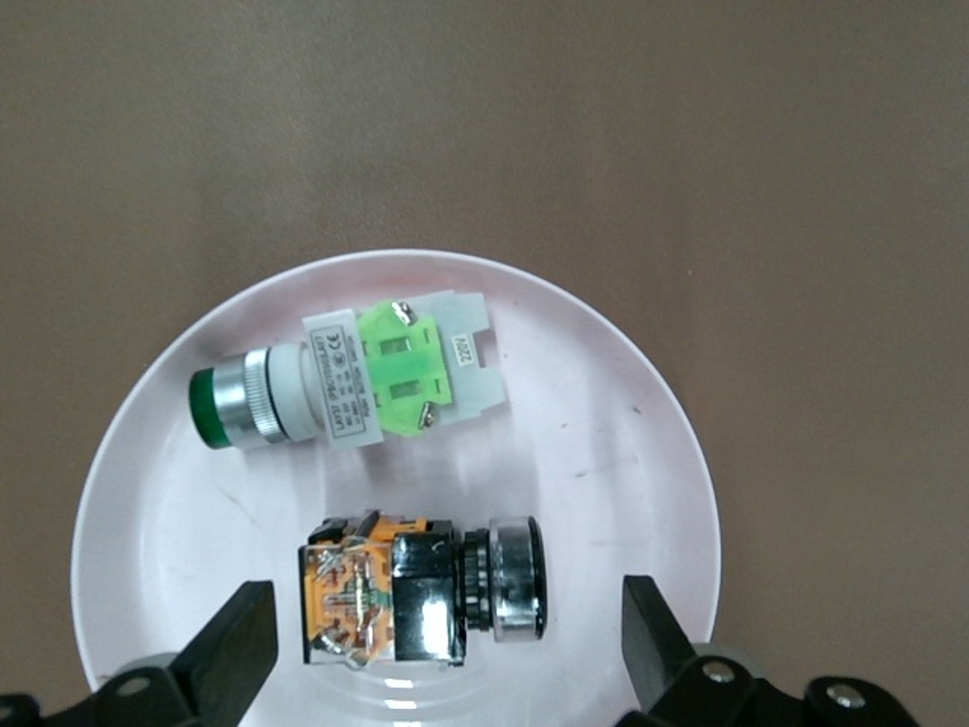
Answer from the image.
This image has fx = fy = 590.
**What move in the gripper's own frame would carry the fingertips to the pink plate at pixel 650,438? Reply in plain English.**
6.1 centimeters to the right, 3.9 centimeters up and 2.4 centimeters forward from the fingertips.

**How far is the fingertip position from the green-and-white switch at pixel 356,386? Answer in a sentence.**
Distance is 6.3 centimeters.

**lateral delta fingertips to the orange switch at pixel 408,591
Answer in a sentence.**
That's 1.2 centimeters to the left.

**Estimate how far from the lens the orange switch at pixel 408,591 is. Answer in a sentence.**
It's 15.9 centimeters away.

